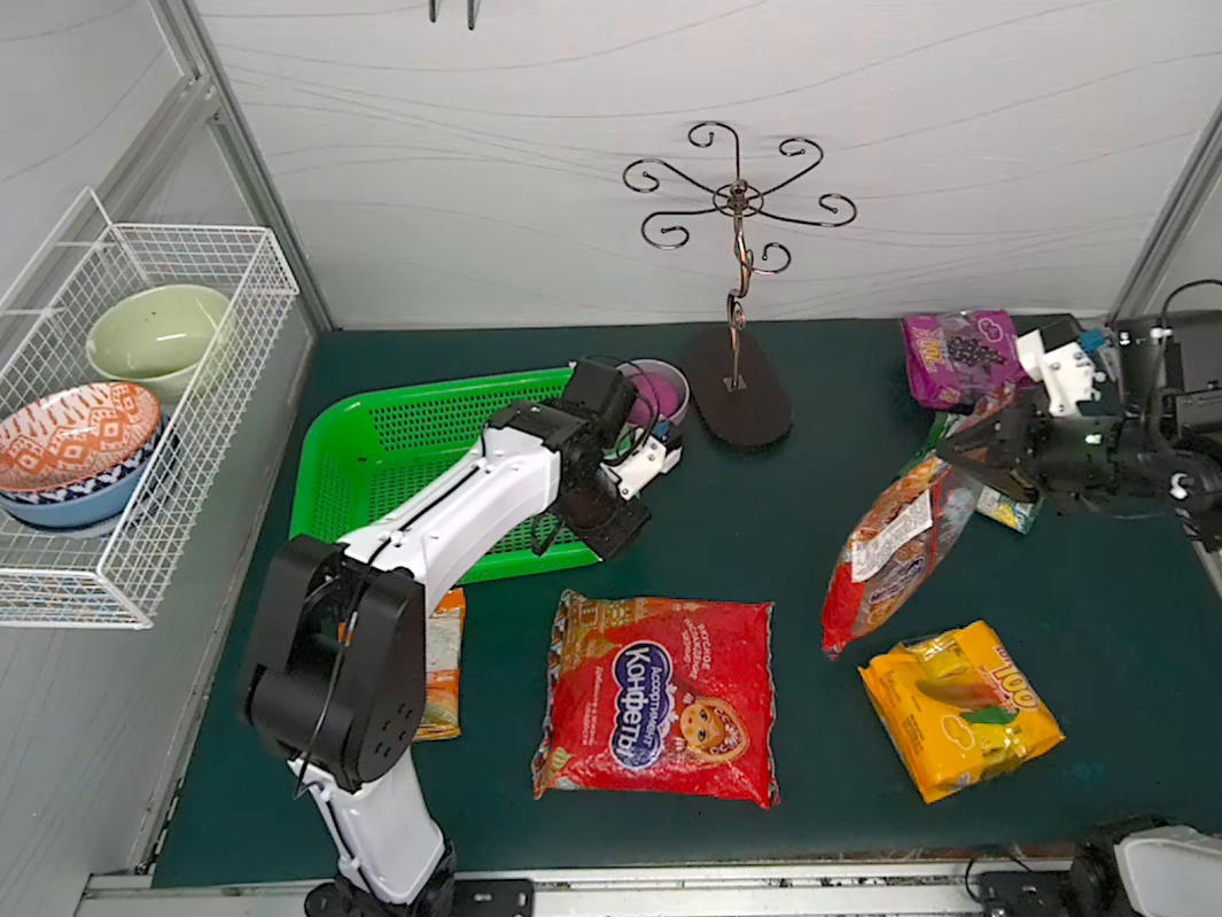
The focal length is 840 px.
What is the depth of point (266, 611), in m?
0.489
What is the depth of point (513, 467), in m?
0.605
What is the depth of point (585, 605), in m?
0.921
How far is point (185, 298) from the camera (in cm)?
73.6
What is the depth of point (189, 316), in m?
0.739
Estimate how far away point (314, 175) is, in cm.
106.3
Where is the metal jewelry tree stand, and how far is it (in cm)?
(738, 383), 114.5 cm
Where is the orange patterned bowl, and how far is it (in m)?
(54, 437), 0.643 m
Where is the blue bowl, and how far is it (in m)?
(94, 502), 0.580 m
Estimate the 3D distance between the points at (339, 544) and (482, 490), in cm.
10.2
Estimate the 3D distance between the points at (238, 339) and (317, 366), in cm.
51.5
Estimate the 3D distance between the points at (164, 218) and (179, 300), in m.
0.223
